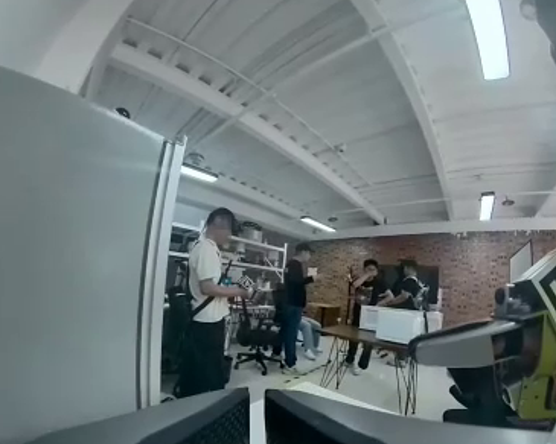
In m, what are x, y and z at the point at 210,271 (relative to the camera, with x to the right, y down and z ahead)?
(-0.449, 0.323, 1.473)

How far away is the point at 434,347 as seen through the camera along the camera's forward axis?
0.169 metres

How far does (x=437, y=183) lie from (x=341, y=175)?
1.561 meters

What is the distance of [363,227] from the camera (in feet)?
17.282

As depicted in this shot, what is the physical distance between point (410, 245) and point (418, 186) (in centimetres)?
157.0

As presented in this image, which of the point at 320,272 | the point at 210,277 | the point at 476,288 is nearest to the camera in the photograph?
the point at 210,277

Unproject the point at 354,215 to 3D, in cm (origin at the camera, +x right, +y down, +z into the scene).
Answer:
(170.4, -18.5, 514.3)

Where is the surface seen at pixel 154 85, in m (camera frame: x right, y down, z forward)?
(-1.187, -1.420, 2.060)

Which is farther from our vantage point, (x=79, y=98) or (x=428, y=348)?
(x=79, y=98)

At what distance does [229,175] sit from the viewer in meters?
4.000

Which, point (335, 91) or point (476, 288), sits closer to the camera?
point (335, 91)

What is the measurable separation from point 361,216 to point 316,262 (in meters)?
1.647

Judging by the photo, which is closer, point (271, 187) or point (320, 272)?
point (271, 187)

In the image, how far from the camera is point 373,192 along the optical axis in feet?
13.385

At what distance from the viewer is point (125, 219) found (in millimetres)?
464

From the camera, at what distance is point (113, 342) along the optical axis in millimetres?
387

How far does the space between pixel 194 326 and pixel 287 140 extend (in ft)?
7.621

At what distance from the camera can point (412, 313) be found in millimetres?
1674

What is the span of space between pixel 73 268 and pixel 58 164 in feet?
0.694

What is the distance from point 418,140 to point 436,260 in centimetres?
283.5

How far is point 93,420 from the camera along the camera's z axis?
0.961 ft

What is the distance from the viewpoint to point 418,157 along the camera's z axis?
9.510 feet

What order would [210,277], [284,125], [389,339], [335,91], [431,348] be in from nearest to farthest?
[431,348], [210,277], [389,339], [335,91], [284,125]
